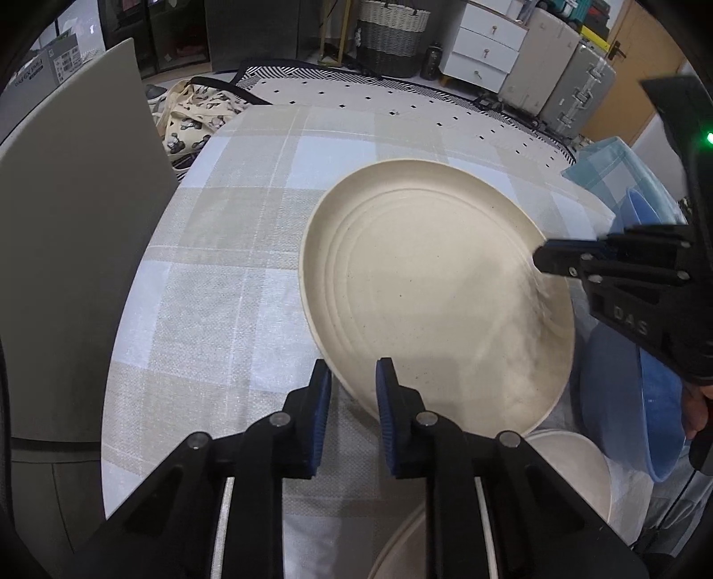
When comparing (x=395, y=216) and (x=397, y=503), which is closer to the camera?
(x=397, y=503)

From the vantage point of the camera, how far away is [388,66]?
102.5 cm

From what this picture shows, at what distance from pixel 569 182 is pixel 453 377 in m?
0.366

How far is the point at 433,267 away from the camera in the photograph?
179 mm

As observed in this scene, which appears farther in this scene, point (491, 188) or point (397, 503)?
point (491, 188)

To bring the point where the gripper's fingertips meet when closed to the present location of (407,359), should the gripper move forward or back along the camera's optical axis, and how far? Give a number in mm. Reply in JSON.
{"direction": "forward", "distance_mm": 20}

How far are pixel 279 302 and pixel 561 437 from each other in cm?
20.0

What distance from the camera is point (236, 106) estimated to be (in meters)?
0.712

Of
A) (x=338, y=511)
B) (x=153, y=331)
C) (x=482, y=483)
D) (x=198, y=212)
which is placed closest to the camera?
(x=482, y=483)

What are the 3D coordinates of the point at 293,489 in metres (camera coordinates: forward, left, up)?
(0.119, 0.033, -0.106)

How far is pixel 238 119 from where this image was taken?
0.776 feet

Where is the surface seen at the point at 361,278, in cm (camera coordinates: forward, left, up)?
(16.7, -0.4, 1.0)

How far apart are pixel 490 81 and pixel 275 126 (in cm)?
148.9

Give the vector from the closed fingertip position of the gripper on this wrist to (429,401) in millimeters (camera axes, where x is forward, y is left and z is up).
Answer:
(10, -42, -24)

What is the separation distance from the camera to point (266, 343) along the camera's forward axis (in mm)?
150

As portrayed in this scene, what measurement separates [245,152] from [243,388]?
0.202 meters

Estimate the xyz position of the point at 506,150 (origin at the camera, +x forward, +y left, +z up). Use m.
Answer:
(0.278, -0.198, 0.188)

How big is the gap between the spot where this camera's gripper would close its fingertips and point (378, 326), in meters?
0.035

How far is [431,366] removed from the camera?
150mm

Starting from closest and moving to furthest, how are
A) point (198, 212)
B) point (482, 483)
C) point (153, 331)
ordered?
point (482, 483), point (153, 331), point (198, 212)

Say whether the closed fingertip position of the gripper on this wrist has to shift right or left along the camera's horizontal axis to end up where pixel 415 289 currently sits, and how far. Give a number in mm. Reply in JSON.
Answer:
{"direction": "right", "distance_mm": 39}

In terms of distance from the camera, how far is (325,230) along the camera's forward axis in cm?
16.4

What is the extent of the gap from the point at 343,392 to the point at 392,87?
4.474 feet

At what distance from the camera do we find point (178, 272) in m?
0.160

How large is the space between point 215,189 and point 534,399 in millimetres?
279

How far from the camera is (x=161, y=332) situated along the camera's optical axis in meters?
0.142
